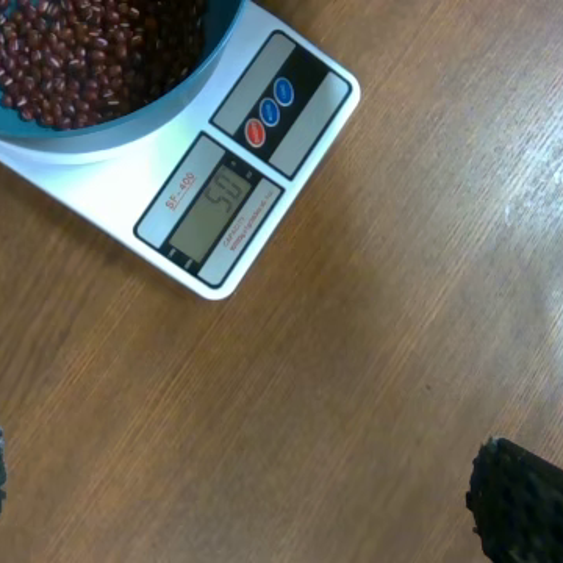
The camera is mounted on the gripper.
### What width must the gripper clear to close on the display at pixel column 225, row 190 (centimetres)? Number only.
2.0

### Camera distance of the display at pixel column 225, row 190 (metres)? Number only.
0.277

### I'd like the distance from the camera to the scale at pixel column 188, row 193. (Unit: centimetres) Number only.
27.4

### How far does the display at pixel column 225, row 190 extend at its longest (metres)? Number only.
0.051

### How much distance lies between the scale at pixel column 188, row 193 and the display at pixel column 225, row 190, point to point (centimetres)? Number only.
2.0

